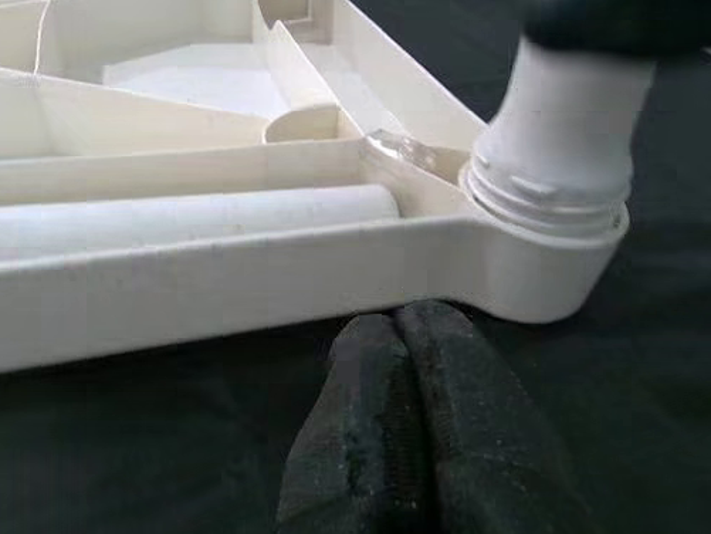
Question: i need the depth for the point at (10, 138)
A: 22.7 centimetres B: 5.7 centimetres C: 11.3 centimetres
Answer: A: 22.7 centimetres

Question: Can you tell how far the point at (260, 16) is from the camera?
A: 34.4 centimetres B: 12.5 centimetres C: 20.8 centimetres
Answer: A: 34.4 centimetres

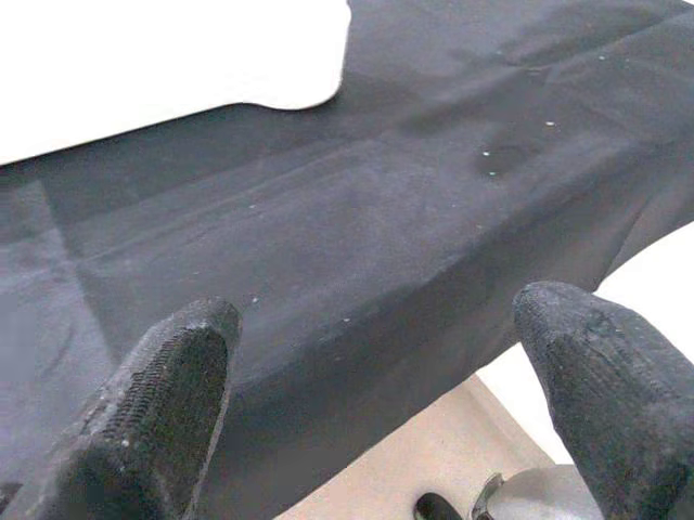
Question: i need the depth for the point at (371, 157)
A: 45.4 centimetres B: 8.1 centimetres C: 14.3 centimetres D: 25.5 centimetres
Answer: D: 25.5 centimetres

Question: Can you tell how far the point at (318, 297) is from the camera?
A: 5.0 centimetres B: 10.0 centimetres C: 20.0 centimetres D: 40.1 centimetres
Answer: C: 20.0 centimetres

